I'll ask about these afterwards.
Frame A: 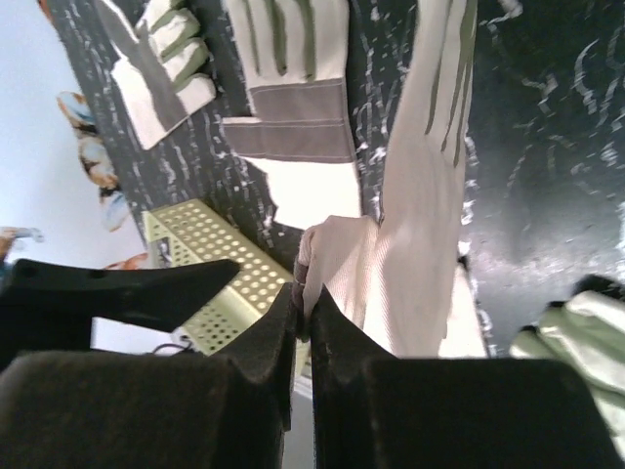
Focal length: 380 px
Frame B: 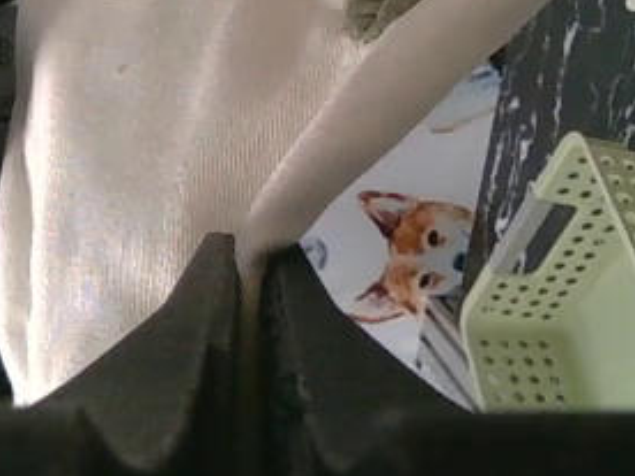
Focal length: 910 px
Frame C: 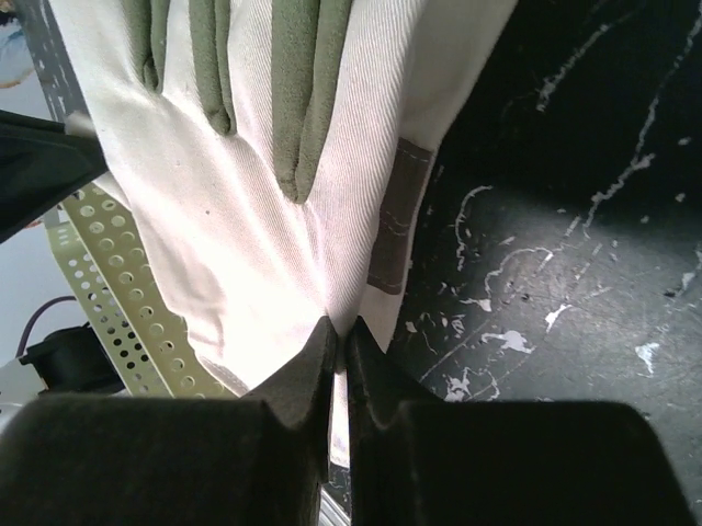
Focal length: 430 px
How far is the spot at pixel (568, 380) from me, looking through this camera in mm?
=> 163 millimetres
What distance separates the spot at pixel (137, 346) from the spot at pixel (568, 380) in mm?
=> 456 millimetres
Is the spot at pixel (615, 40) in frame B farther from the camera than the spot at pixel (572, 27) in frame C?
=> yes
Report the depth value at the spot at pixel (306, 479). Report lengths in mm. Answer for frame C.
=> 54 millimetres
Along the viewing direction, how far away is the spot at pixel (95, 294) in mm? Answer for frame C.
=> 475 millimetres
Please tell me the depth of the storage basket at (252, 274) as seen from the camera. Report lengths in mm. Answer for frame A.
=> 492 millimetres
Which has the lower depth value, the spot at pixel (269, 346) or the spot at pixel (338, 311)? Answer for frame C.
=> the spot at pixel (338, 311)
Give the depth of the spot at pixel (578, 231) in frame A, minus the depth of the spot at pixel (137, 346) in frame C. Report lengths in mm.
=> -217 millimetres
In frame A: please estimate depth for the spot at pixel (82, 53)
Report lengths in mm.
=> 658 millimetres
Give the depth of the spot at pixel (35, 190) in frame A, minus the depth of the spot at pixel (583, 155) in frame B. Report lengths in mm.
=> 180 millimetres
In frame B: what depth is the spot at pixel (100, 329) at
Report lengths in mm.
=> 156 millimetres
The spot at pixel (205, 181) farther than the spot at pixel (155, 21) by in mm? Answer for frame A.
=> 94 millimetres
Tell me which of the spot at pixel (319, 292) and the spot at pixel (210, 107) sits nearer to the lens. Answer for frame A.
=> the spot at pixel (319, 292)
